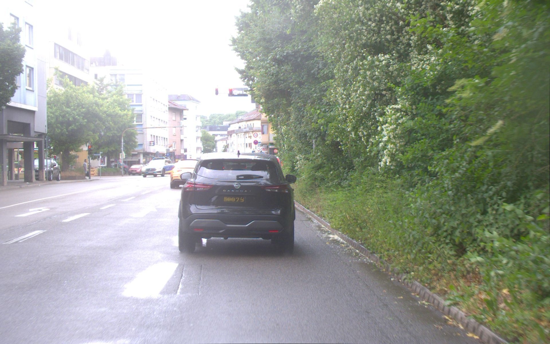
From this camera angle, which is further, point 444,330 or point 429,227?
point 429,227

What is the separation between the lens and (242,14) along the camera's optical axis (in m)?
51.4

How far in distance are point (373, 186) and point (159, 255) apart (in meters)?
5.97

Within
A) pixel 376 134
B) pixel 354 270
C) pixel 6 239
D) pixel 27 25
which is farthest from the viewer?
pixel 27 25

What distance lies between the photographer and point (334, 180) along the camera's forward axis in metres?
27.9

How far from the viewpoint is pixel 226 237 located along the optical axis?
47.1ft

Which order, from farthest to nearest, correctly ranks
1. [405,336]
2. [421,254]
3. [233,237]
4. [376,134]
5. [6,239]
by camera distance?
[6,239] > [376,134] > [233,237] > [421,254] > [405,336]

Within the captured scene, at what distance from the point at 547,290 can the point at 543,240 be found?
0.61 m

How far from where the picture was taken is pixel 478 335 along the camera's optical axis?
27.6 ft

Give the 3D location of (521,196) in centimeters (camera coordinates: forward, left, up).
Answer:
(1082, -273, -30)

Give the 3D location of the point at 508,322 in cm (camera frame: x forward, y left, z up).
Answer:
(818, -196, -127)

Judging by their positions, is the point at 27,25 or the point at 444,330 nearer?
the point at 444,330

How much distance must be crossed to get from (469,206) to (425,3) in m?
4.83

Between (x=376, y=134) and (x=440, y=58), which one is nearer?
(x=440, y=58)

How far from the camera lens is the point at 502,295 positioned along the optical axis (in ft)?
29.4

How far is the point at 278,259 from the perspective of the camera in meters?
14.6

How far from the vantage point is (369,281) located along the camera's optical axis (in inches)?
489

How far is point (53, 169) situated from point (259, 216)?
55611 mm

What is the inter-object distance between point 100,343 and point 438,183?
6.20 metres

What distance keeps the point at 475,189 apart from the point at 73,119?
69863 mm

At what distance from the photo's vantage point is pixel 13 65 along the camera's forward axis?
5318cm

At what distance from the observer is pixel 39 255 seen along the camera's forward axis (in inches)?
590

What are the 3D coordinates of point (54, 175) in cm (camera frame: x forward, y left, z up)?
(6800, 1516, -51)
